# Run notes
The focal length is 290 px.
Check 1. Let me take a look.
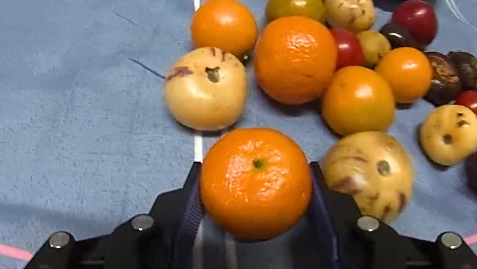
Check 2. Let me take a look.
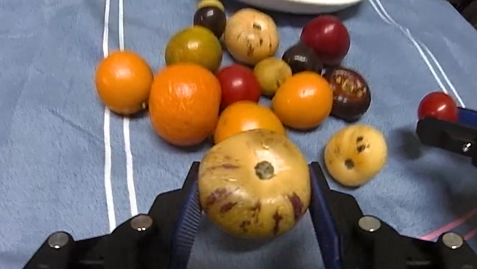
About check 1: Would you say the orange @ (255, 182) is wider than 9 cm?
No
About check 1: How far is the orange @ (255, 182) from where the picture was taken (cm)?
Approximately 9.6 cm.
